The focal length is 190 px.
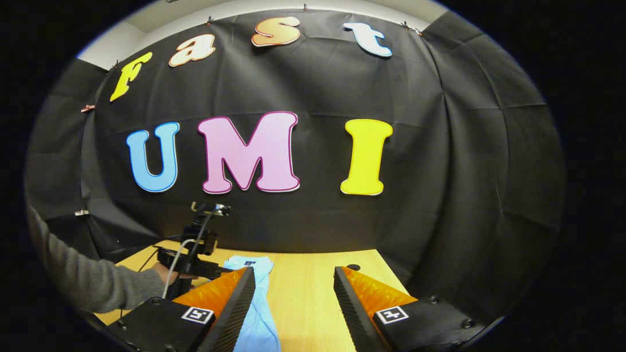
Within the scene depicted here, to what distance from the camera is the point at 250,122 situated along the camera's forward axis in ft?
1.891

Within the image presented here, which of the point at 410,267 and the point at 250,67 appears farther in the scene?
the point at 410,267

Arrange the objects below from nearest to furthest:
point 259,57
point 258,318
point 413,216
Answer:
point 258,318, point 259,57, point 413,216

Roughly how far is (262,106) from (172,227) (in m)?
0.712

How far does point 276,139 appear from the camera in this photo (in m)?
0.595

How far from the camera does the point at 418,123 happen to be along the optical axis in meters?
0.622

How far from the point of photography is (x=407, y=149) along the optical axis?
63.6 centimetres

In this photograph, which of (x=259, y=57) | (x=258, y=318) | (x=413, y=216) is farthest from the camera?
(x=413, y=216)

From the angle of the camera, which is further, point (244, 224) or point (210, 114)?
point (244, 224)

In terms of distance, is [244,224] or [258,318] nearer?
[258,318]

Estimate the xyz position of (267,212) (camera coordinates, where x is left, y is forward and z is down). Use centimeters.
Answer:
(16.6, 64.7, 15.5)

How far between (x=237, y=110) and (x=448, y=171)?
0.879 metres

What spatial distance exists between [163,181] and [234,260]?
1.513 feet

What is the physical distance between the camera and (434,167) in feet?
2.097

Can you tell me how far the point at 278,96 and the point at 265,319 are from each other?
763mm

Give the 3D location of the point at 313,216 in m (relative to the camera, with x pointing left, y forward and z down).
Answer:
(-0.004, 0.669, 0.174)

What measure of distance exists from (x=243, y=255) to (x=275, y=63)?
0.886m

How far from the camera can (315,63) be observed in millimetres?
564

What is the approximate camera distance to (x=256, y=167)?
0.602 m

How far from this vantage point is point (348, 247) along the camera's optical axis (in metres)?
0.717

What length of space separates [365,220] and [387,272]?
255mm

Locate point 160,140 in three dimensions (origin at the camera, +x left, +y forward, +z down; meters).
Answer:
(0.581, 0.507, -0.174)

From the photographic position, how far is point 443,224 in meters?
0.592
